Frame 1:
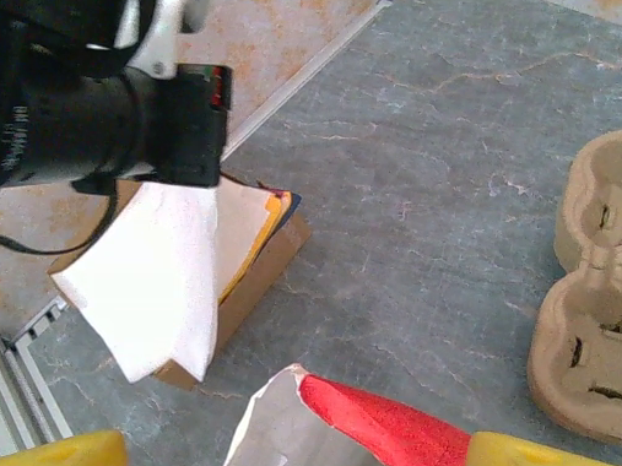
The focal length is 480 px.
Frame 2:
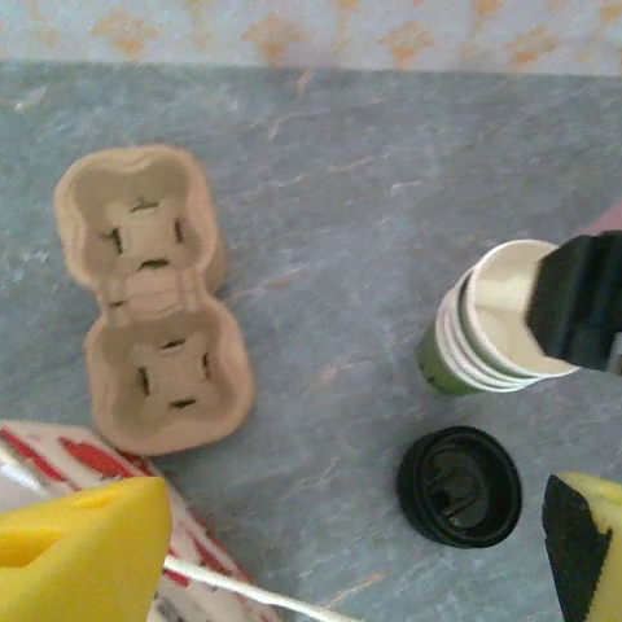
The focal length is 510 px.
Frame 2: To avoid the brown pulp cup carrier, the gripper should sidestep right.
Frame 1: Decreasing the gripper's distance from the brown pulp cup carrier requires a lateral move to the right.
